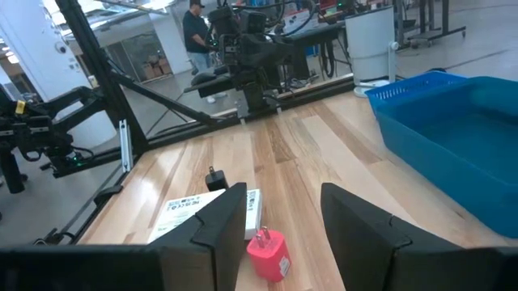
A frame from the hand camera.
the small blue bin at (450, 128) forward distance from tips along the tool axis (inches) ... 12.6
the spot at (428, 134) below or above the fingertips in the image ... above
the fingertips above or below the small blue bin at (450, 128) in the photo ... below
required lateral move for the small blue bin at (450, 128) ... right
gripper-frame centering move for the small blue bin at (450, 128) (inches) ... 12.1 to the right, 2.7 down
